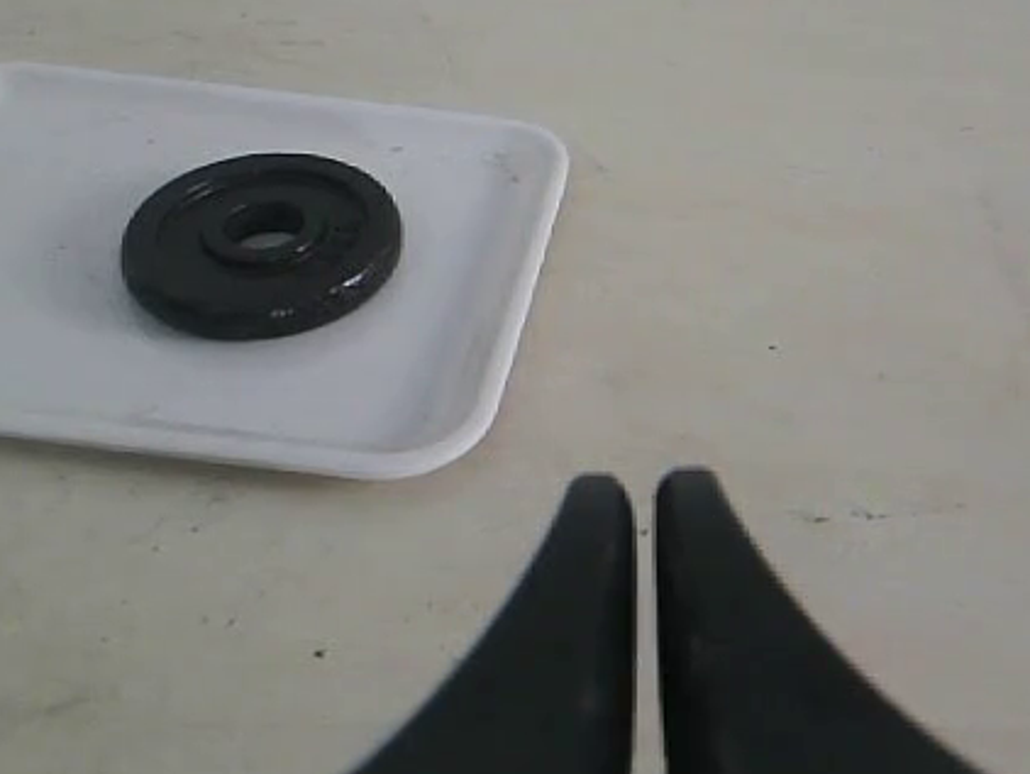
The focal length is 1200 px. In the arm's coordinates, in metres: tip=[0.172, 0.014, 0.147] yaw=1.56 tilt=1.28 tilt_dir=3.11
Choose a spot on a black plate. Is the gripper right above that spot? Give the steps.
Black plate: pixel (264, 245)
Spot straight below the gripper: below the picture
Error right in the picture: about -0.122 m
Error up in the picture: about 0.263 m
Picture right, in the arm's axes = (cos(yaw), sin(yaw)) = (cos(1.56), sin(1.56)) = (0.011, 1.000)
Picture up, in the arm's axes = (-sin(yaw), cos(yaw)) = (-1.000, 0.011)
Move = error right * picture right + error up * picture up = -0.122 * (0.011, 1.000) + 0.263 * (-1.000, 0.011) = (-0.264, -0.119) m
Target = tip + move = (0.172, 0.014) + (-0.264, -0.119) = (-0.092, -0.105) m
Length of the move = sqrt((-0.264)^2 + (-0.119)^2) = 0.290 m
Lined up (within 0.02 m)? 0.290 >= 0.02, so no
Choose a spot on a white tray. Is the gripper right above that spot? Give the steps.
White tray: pixel (18, 333)
Spot straight below the gripper: below the picture
Error right in the picture: about -0.186 m
Error up in the picture: about 0.214 m
Picture right, in the arm's axes = (cos(yaw), sin(yaw)) = (cos(1.56), sin(1.56)) = (0.011, 1.000)
Picture up, in the arm's axes = (-sin(yaw), cos(yaw)) = (-1.000, 0.011)
Move = error right * picture right + error up * picture up = -0.186 * (0.011, 1.000) + 0.214 * (-1.000, 0.011) = (-0.216, -0.184) m
Target = tip + move = (0.172, 0.014) + (-0.216, -0.184) = (-0.044, -0.170) m
Length of the move = sqrt((-0.216)^2 + (-0.184)^2) = 0.284 m
Lined up (within 0.02 m)? 0.284 >= 0.02, so no
